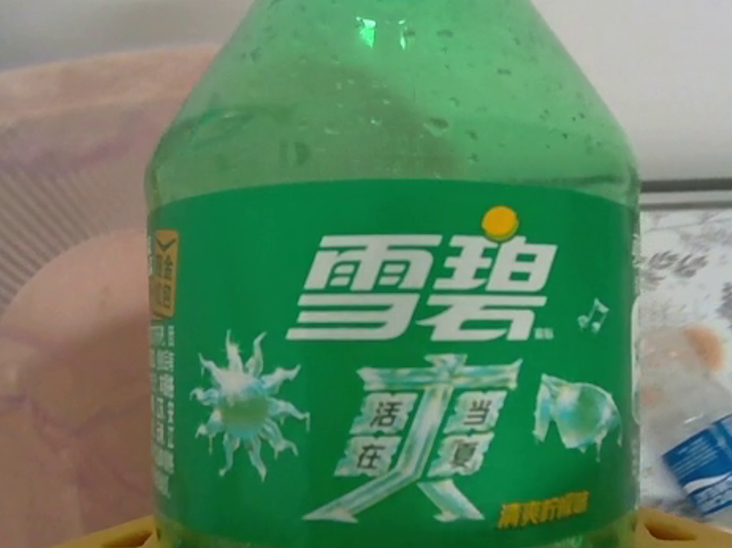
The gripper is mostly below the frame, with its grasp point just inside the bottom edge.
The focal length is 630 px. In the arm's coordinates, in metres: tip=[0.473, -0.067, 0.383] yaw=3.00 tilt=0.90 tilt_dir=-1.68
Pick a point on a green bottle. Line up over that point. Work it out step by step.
Green bottle: pixel (392, 369)
Spot straight below the gripper: (397, 536)
Offset right in the picture: about 0.002 m
Offset up in the picture: about 0.011 m
Picture right, in the arm's axes = (cos(yaw), sin(yaw)) = (cos(3.00), sin(3.00)) = (-0.990, 0.141)
Picture up, in the arm's axes = (-sin(yaw), cos(yaw)) = (-0.141, -0.990)
Move = offset right * picture right + offset up * picture up = 0.002 * (-0.990, 0.141) + 0.011 * (-0.141, -0.990) = (-0.004, -0.011) m
Goal = tip + move = (0.473, -0.067) + (-0.004, -0.011) = (0.469, -0.078) m
Distance to move = sqrt((-0.004)^2 + (-0.011)^2) = 0.012 m
Lined up to begin with (within 0.02 m)? 0.012 < 0.02, so yes
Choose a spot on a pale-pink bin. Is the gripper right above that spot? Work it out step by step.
Pale-pink bin: pixel (13, 336)
Spot straight below the gripper: (397, 536)
Offset right in the picture: about -0.185 m
Offset up in the picture: about 0.106 m
Picture right, in the arm's axes = (cos(yaw), sin(yaw)) = (cos(3.00), sin(3.00)) = (-0.990, 0.141)
Picture up, in the arm's axes = (-sin(yaw), cos(yaw)) = (-0.141, -0.990)
Move = offset right * picture right + offset up * picture up = -0.185 * (-0.990, 0.141) + 0.106 * (-0.141, -0.990) = (0.168, -0.131) m
Goal = tip + move = (0.473, -0.067) + (0.168, -0.131) = (0.641, -0.198) m
Distance to move = sqrt(0.168^2 + (-0.131)^2) = 0.213 m
Lined up (within 0.02 m)? 0.213 >= 0.02, so no
